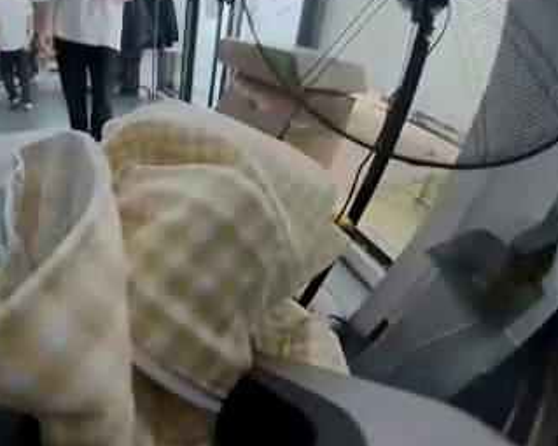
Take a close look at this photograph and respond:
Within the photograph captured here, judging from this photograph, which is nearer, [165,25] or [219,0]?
[219,0]

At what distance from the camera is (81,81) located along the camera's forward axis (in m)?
1.080

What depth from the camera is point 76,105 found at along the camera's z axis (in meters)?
1.133

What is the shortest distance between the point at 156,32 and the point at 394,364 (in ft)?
10.317

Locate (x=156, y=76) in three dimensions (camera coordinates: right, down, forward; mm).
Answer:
(-1496, -2011, 3005)

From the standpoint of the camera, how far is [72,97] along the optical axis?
1.095 meters

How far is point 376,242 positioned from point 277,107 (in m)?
0.773

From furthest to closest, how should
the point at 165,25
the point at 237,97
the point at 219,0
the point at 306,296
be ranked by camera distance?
the point at 165,25 > the point at 219,0 > the point at 237,97 > the point at 306,296

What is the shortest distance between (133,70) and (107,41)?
252.2cm

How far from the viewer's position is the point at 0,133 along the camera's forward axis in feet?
4.501

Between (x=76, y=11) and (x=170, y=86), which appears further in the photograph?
(x=170, y=86)

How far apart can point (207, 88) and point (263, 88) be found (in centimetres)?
160.9

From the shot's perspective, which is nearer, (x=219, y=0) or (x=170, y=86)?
(x=219, y=0)

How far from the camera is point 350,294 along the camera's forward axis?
123.6cm

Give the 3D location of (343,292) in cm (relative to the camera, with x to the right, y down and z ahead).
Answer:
(29.5, 30.6, 123.4)

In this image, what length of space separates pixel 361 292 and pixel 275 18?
163.1 centimetres

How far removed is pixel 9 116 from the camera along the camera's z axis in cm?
164.8

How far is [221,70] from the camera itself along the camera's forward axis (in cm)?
199.4

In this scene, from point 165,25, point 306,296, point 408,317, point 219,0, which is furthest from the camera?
point 165,25

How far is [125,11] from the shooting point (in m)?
1.896

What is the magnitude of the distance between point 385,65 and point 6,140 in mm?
2635

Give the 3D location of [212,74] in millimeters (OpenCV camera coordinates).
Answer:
(-485, -1270, 2045)

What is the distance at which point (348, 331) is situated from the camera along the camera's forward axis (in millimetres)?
1010
